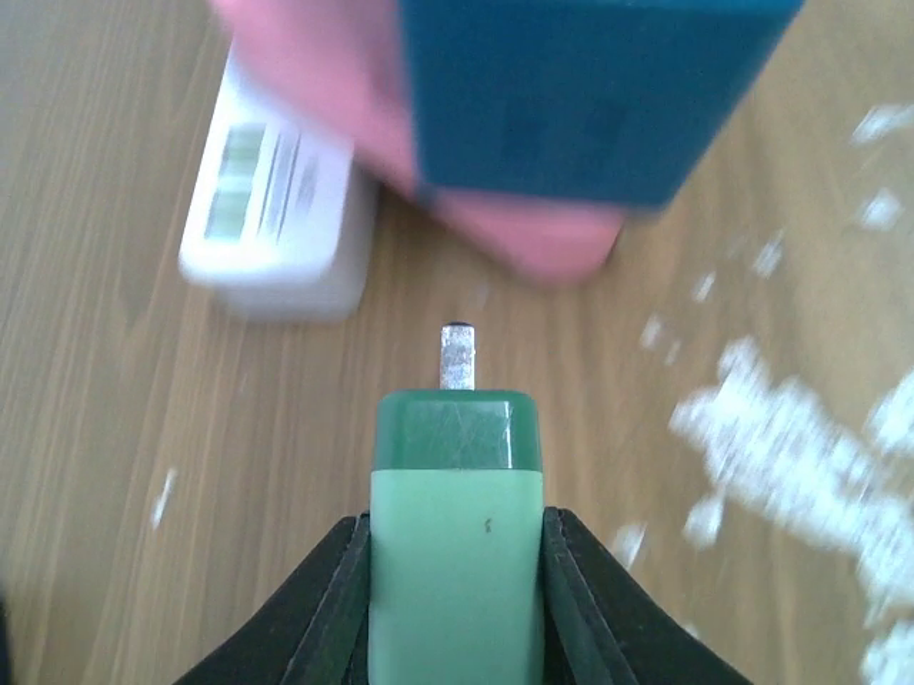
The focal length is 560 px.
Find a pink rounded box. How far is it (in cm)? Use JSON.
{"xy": [324, 53], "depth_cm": 14.6}
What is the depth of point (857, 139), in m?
0.140
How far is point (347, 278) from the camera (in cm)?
17.4
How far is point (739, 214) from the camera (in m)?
0.146
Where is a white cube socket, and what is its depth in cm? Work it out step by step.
Location: (280, 217)
Edges: (199, 177), (373, 220)
Apparent size = sqrt((373 - 199)^2 + (220 - 177)^2) = 179 px
Physical size ≈ 5.5 cm
Depth = focal length * physical size / apparent size = 560 * 5.5 / 179 = 17.2 cm
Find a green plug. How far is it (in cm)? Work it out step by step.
Location: (454, 610)
Edges: (370, 504), (543, 504)
Apparent size = 543 - 370 = 173 px
Physical size ≈ 2.6 cm
Depth = focal length * physical size / apparent size = 560 * 2.6 / 173 = 8.4 cm
